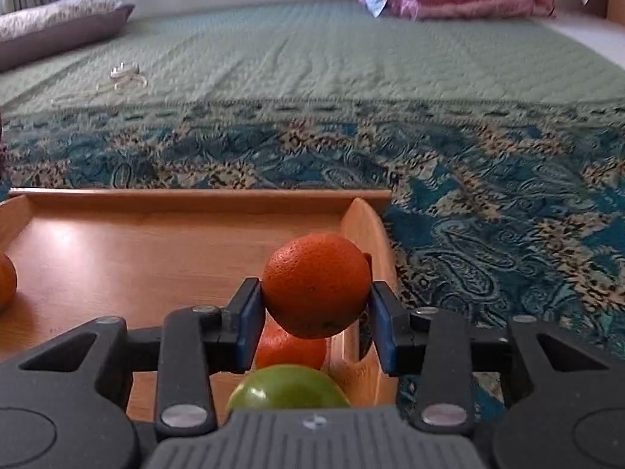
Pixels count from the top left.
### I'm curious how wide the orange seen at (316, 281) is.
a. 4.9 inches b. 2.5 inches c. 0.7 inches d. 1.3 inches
d

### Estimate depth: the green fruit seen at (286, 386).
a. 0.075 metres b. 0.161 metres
b

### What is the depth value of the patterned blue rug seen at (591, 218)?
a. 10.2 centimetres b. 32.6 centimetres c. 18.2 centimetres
b

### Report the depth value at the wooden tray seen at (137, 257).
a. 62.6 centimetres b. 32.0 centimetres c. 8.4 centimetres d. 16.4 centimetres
b

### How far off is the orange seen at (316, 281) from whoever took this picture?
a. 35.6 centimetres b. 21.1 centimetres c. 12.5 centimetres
c

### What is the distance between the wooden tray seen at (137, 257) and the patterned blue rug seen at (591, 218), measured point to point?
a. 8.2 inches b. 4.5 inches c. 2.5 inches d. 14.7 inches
d

